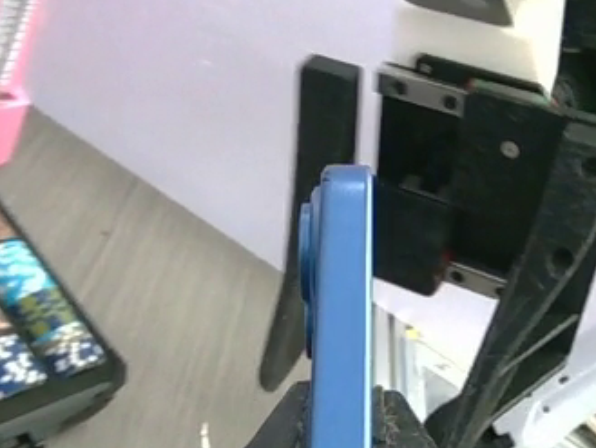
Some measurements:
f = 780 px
Input: How long would a straight line from point 307,69 to point 86,26 be? (Unit: cm)
Output: 56.6 cm
Input: Tell me the distance between the camera and point 435,33. (Unit: cm)
Output: 27.2 cm
Input: What's the camera's distance to point 307,69? (Unit: cm)
Output: 28.7 cm
Input: Guess how far point 86,26 is from the lens. (Unit: cm)
Output: 79.5 cm
Input: Guess how far point 529,106 is from the lens. (Unit: cm)
Output: 26.4 cm
